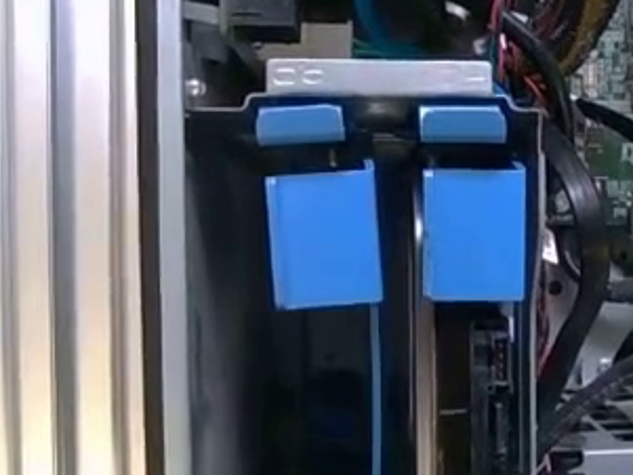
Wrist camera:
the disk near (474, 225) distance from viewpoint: 16.1 cm.
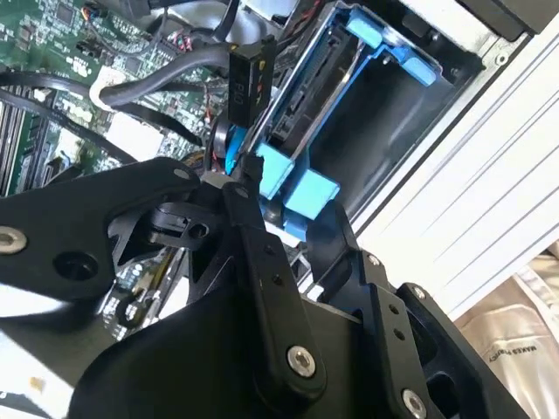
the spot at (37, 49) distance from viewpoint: 28.2 cm.
